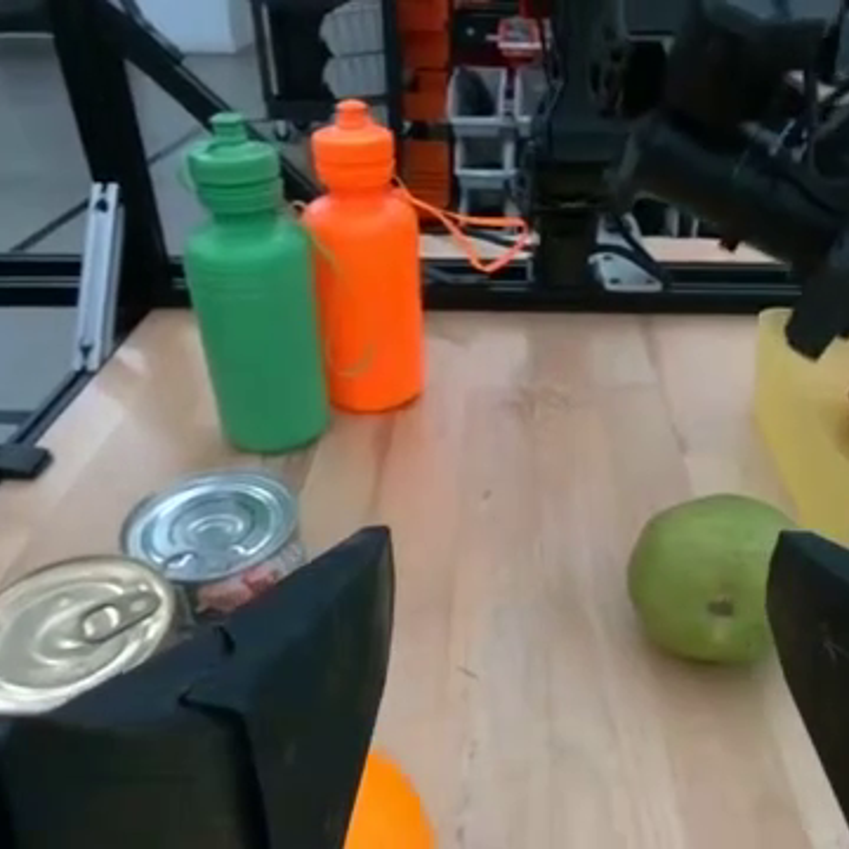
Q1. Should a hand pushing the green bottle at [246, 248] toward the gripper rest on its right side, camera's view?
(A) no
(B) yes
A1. (A) no

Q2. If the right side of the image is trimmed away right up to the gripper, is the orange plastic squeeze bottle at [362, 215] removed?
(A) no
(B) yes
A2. (A) no

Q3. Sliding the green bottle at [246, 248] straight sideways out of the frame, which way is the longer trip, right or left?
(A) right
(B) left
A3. (A) right

